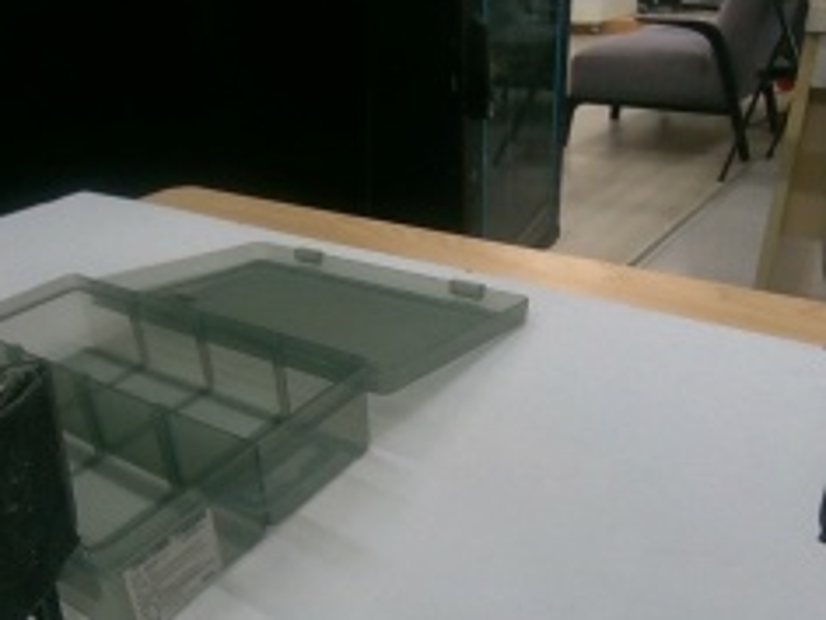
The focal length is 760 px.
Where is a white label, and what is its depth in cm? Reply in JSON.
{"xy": [173, 576], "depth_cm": 23.9}
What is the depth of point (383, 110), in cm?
146.1
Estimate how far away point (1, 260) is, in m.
0.546
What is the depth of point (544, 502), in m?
0.282
